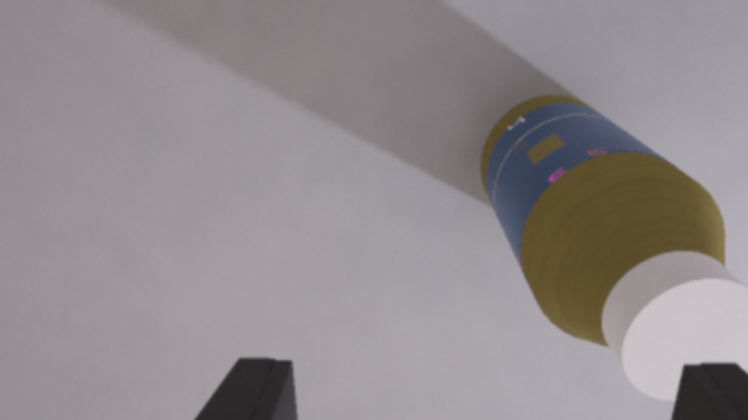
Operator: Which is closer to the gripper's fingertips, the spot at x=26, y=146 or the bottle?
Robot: The bottle
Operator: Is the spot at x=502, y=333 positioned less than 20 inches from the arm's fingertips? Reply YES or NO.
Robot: YES
